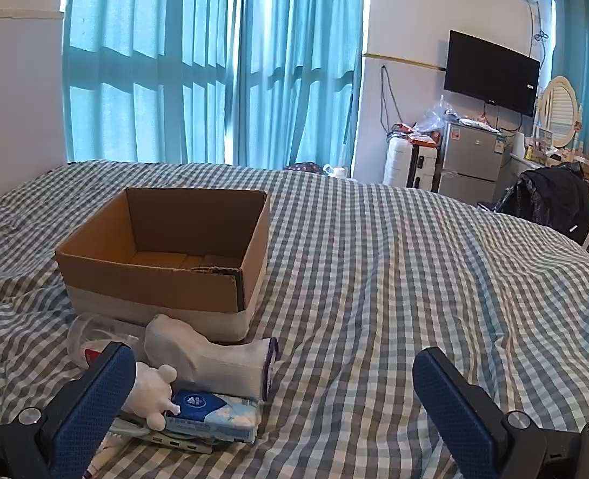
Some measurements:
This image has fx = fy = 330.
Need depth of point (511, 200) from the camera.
Roughly 1.23 metres.

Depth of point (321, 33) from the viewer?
Roughly 2.09 metres.

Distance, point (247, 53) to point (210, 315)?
Roughly 2.35 metres.

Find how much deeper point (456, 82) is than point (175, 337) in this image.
Roughly 1.62 metres.

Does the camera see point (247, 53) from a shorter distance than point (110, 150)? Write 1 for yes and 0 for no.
0

